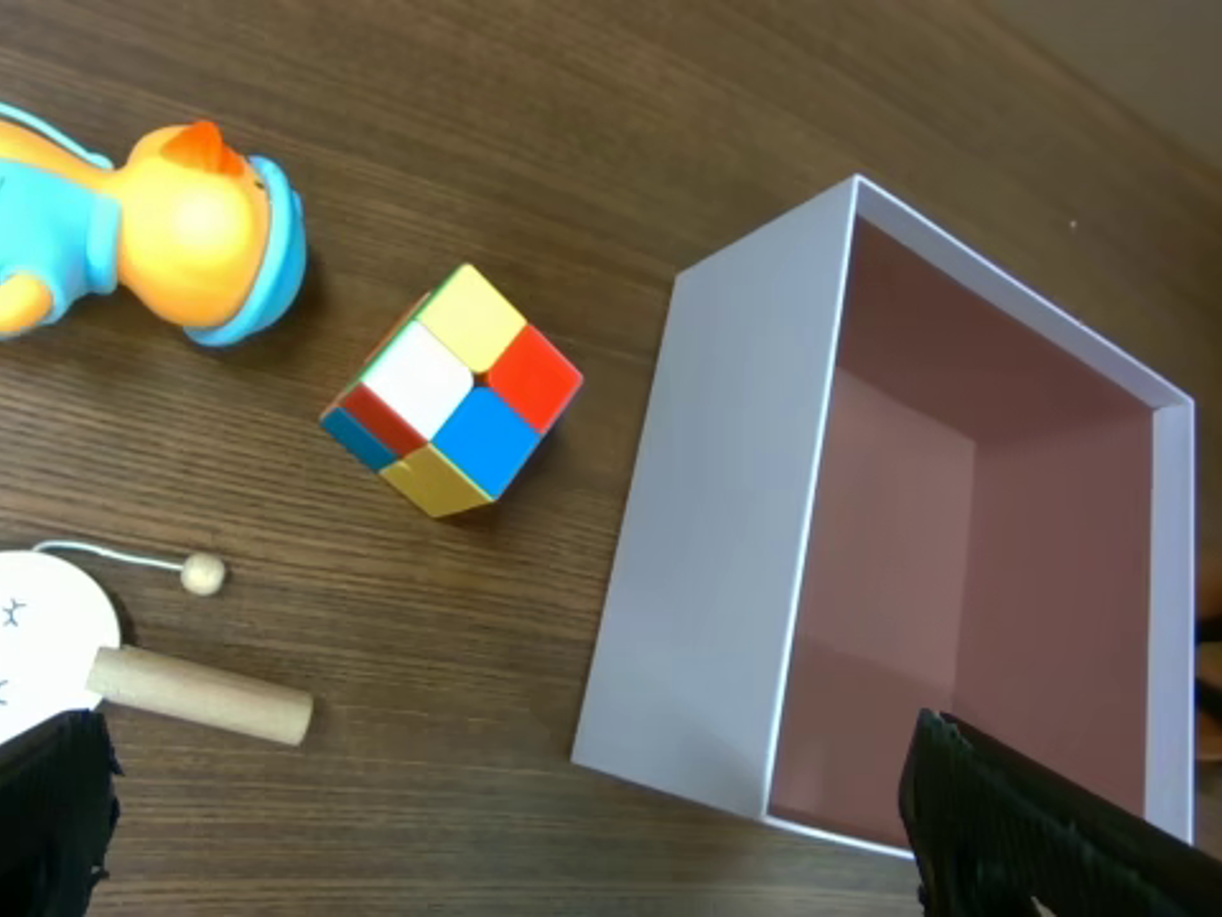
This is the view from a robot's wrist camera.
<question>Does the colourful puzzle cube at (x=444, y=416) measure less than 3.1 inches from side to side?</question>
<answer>Yes.</answer>
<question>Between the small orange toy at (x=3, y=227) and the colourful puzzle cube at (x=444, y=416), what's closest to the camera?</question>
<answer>The small orange toy.</answer>
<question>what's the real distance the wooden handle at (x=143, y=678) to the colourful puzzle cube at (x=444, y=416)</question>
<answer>4.1 inches.</answer>
